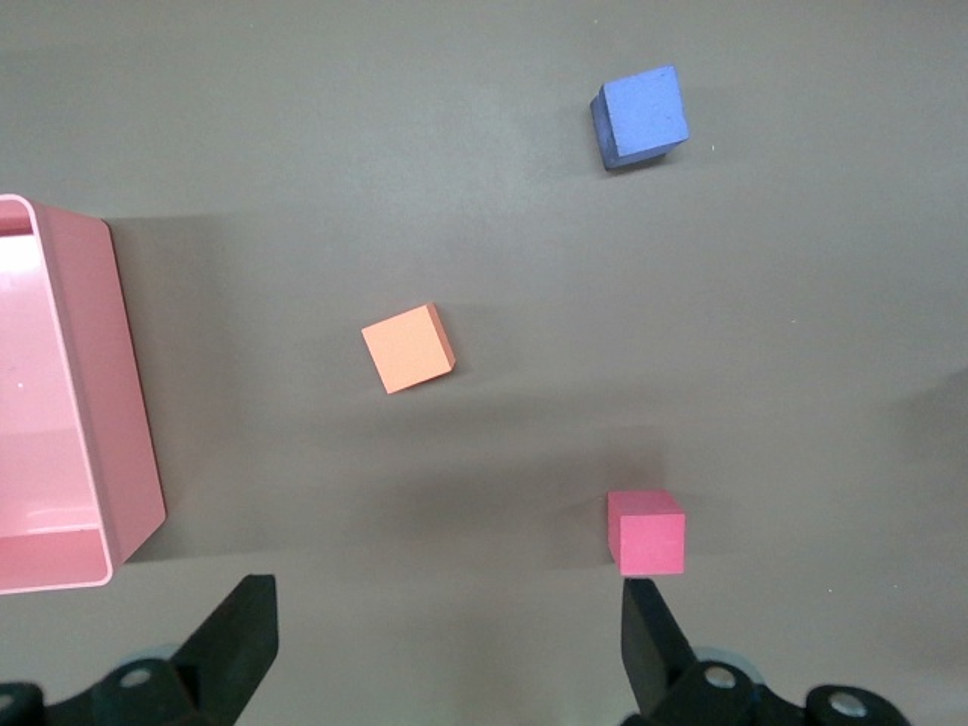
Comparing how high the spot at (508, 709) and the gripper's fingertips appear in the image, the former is lower.
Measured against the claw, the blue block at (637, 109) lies right.
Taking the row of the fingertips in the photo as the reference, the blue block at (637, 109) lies above it.
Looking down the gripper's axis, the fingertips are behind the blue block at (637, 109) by 32.4cm.
